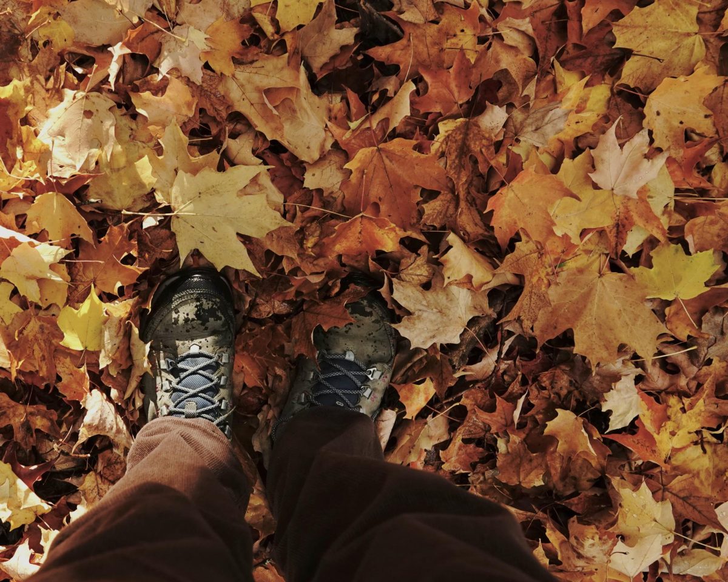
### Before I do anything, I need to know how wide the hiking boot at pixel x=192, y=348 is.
Looks like 11.1 cm.

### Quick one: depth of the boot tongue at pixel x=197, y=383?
Looks like 86.1 cm.

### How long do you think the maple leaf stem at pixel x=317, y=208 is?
Probably 8.7 cm.

